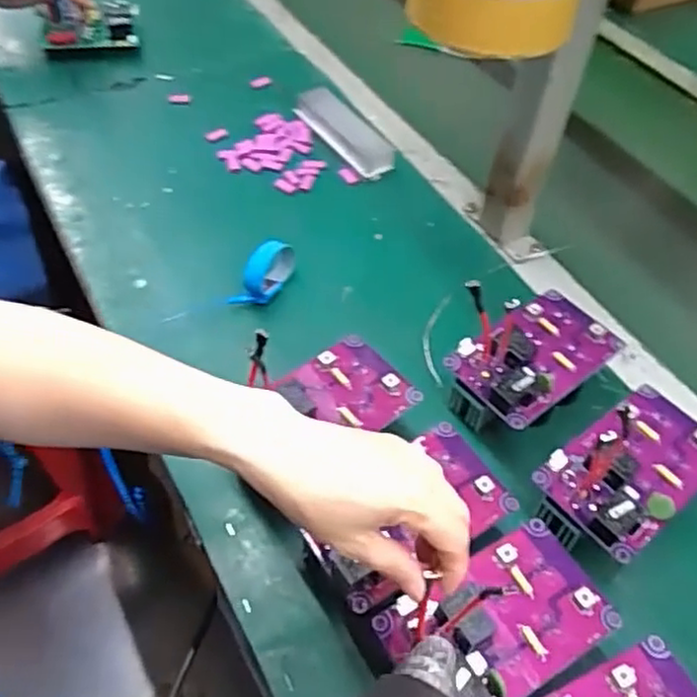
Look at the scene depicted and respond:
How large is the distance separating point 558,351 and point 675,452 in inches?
4.56

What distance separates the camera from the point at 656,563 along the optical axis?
513 mm

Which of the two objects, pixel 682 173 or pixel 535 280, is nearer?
pixel 535 280

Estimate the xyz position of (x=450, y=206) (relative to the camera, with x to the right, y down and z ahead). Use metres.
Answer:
(0.112, -0.156, 0.758)

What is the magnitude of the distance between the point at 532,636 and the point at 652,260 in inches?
18.15

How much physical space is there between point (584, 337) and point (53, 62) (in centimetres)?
75.1

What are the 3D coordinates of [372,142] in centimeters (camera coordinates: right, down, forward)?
(2.8, -23.8, 79.7)

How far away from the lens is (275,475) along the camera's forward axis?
12.38 inches

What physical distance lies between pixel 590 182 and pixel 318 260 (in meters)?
0.347

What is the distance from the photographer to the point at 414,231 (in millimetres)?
734

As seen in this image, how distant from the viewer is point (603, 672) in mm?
417

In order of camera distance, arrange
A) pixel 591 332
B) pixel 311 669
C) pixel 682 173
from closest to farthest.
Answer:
pixel 311 669 → pixel 591 332 → pixel 682 173

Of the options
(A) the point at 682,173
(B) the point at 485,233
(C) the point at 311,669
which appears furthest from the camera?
(A) the point at 682,173

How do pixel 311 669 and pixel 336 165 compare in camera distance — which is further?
pixel 336 165

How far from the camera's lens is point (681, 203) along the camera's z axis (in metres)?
0.793

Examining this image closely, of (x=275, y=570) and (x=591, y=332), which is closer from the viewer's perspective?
(x=275, y=570)

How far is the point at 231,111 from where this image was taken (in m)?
0.848

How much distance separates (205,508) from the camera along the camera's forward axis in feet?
1.701

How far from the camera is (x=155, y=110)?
846 millimetres

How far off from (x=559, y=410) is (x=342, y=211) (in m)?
0.311

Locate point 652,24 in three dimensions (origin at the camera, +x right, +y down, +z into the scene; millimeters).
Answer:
(485, -518, 1102)

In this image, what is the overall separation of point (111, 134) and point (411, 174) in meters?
0.355

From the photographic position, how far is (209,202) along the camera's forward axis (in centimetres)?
74.5
